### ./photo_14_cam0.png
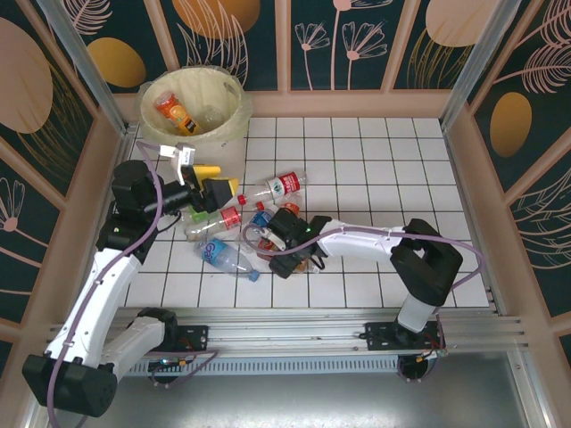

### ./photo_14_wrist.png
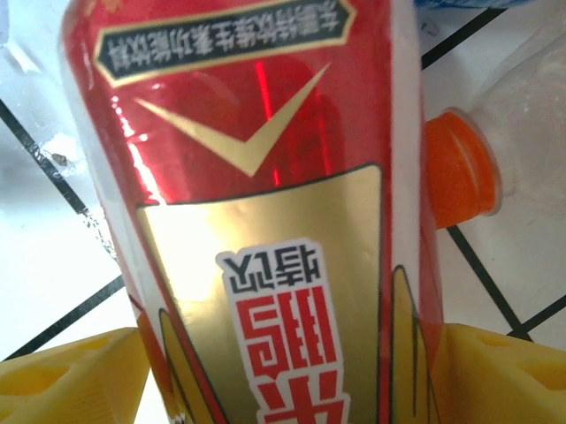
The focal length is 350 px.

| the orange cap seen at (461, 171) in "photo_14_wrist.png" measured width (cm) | 1.6 |
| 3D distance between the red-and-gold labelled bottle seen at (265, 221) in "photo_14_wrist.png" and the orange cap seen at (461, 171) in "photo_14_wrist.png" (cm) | 6.0 |
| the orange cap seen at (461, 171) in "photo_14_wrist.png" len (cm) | 3.0 |
